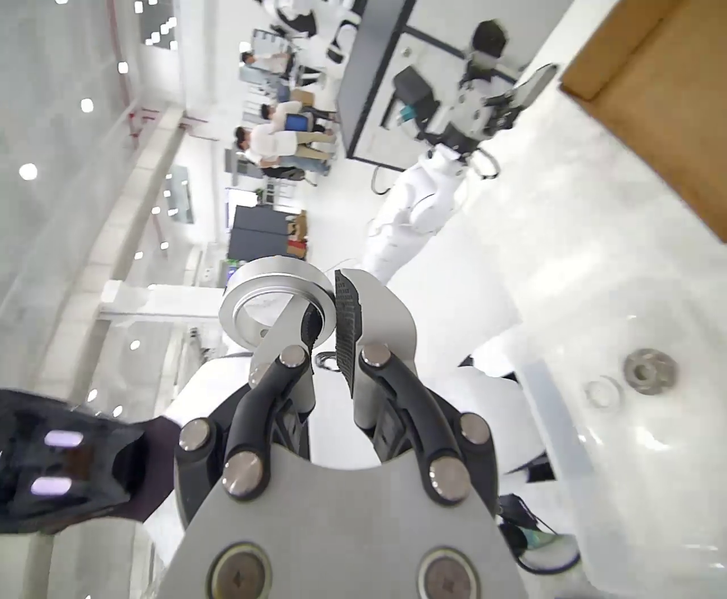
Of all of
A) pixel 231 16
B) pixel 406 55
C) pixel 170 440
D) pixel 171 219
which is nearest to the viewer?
pixel 170 440

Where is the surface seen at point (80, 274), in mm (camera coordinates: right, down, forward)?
(-3738, -185, 3644)

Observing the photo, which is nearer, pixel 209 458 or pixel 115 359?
pixel 209 458

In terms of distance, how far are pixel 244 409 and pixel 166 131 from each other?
647.5 cm

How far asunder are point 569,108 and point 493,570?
0.61m

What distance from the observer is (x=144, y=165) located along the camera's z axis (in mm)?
4515

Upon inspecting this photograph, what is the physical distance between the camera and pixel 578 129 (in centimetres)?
40.4

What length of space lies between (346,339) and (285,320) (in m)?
0.03

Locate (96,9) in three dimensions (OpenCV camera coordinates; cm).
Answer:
(-327.2, -360.7, 304.1)

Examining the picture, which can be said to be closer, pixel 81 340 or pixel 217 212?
pixel 81 340

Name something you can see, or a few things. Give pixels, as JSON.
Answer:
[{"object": "metal ring", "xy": [267, 269]}]

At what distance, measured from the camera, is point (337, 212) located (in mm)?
3468

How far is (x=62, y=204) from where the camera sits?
3.35 meters

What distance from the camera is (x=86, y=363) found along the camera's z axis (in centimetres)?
337.8

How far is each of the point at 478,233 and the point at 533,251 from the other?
0.465 ft

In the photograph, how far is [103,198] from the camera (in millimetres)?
4053

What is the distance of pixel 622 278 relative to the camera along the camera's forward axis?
0.34m

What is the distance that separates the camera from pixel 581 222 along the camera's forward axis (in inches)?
15.55
